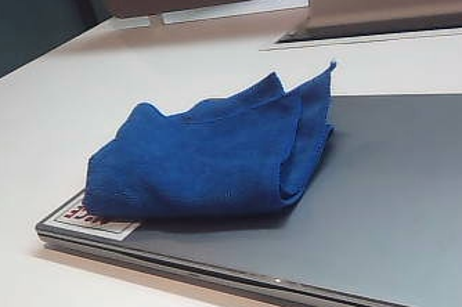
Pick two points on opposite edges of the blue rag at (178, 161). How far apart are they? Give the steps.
Actual span ≈ 17.4 cm
Edge pixels: (85, 178), (330, 134)
Apparent span = √((330 − 85)² + (178 − 134)²) = 249 px
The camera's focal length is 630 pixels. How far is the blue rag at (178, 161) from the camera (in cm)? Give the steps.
Distance = focal length × actual span ÷ apparent span = 630 × 17.4 ÷ 249 = 44.0 cm
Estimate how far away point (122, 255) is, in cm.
41.8
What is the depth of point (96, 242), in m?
0.43
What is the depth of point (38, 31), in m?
2.63
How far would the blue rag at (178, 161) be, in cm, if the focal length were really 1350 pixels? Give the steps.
Distance = focal length × actual span ÷ apparent span = 1350 × 17.4 ÷ 249 = 94.3 cm
